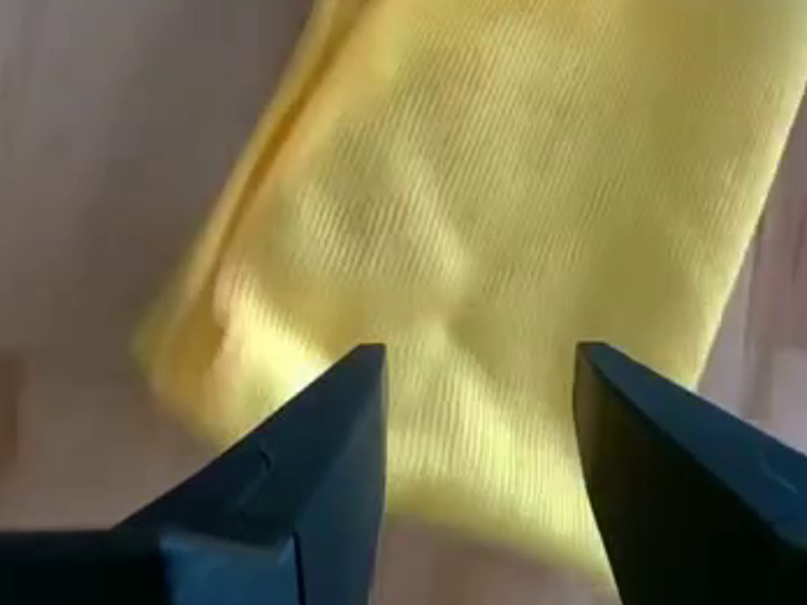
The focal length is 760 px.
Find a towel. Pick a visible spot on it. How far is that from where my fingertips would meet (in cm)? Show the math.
Where the fingertips would meet: pixel (488, 374), depth: about 10.9 cm
Towel: pixel (522, 175), depth: about 20.4 cm
Ahead = object depth - fingertip depth = 20.4 - 10.9 = 9.5 cm
Right of the fingertips: about 1.8 cm
Down from the fingertips: about -3.8 cm
Straight-line distance = sqrt(ahead^2 + right^2 + down^2) = sqrt(9.5^2 + 1.8^2 + (-3.8)^2) = 10.4 cm
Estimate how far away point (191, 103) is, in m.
0.19
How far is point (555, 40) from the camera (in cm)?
21.1
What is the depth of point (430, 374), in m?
0.19
